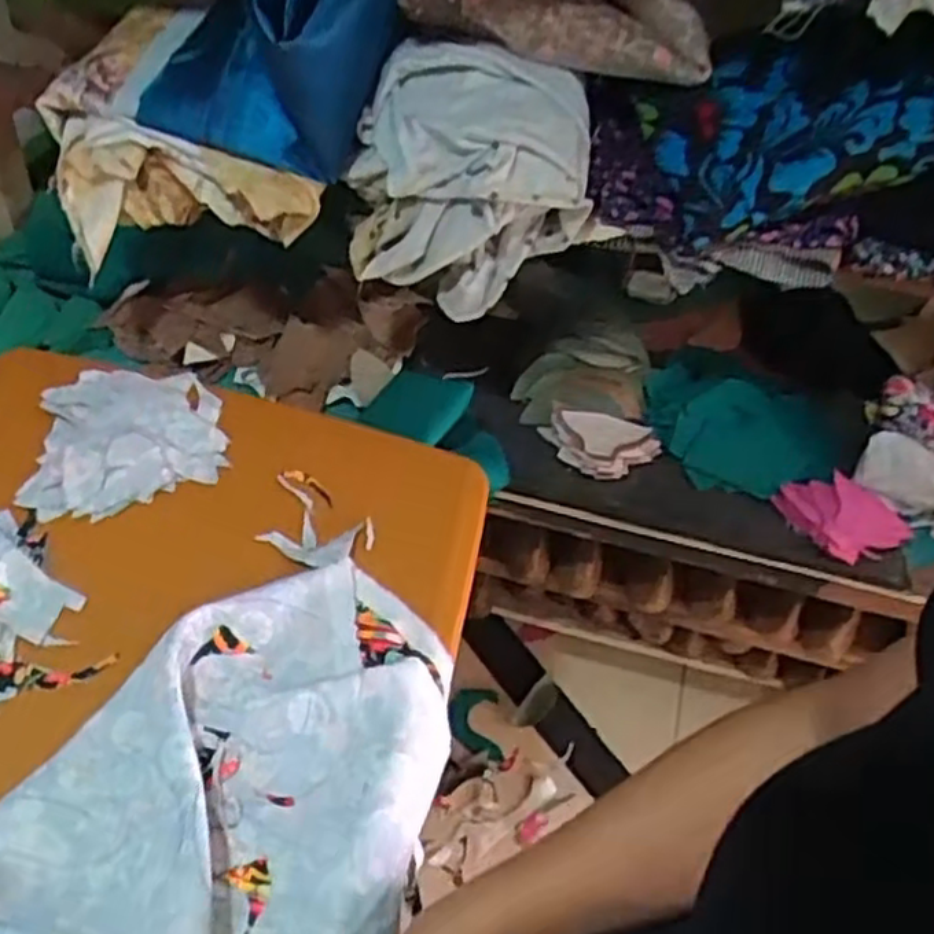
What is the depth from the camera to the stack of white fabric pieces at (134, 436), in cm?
77.6
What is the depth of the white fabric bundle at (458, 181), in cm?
75.9
